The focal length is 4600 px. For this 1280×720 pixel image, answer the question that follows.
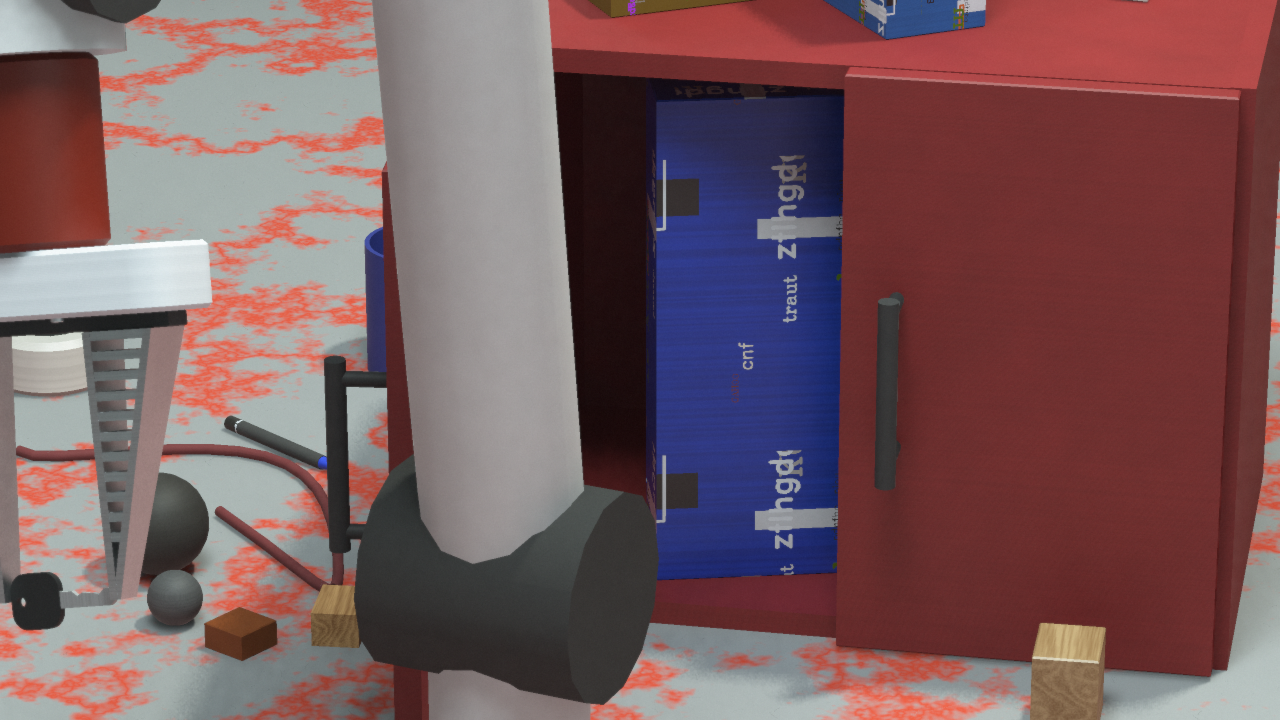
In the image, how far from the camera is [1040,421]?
2.390m

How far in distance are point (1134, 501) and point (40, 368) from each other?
2.418ft

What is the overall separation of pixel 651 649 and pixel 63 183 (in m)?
0.785

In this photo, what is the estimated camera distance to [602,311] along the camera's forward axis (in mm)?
2725

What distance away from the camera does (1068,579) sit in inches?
95.26

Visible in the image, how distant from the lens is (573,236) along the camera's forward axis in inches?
105.52

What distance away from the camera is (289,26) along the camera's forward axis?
3489mm

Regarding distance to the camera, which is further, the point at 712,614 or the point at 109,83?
the point at 109,83

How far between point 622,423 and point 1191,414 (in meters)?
0.458

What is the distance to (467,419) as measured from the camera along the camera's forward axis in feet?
6.787

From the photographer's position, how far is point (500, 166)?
2010 mm

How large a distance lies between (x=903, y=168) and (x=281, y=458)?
1.662 ft

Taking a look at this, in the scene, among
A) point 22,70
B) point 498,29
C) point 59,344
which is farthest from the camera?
point 59,344

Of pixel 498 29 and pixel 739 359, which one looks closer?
pixel 498 29

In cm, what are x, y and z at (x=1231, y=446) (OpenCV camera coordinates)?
(30.8, 4.5, 239.0)

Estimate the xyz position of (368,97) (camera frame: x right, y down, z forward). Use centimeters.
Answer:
(-19.7, -19.0, 333.1)

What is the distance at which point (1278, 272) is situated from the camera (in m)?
2.993
